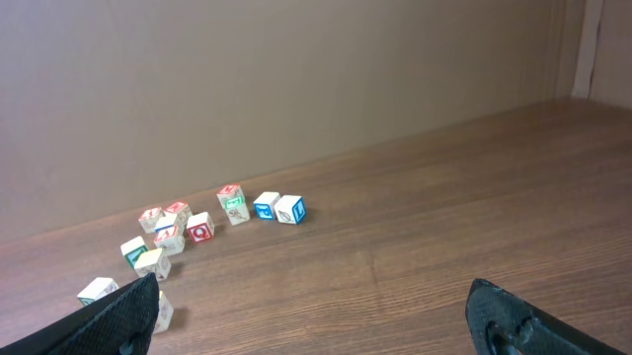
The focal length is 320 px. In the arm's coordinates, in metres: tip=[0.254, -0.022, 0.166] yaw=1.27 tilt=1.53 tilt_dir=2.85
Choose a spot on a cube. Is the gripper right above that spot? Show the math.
Cube: pixel (290, 208)
Where the gripper would land: below the image
Offset right in the image: about -0.069 m
Offset up in the image: about 0.307 m
Image right, in the arm's axes = (cos(yaw), sin(yaw)) = (cos(1.27), sin(1.27)) = (0.296, 0.955)
Image up, in the arm's axes = (-sin(yaw), cos(yaw)) = (-0.955, 0.296)
Move = offset right * image right + offset up * image up = -0.069 * (0.296, 0.955) + 0.307 * (-0.955, 0.296) = (-0.314, 0.025) m
Goal = tip + move = (0.254, -0.022) + (-0.314, 0.025) = (-0.060, 0.003) m
Length of the move = sqrt((-0.314)^2 + 0.025^2) = 0.315 m
Lined up (within 0.02 m)? 0.315 >= 0.02, so no
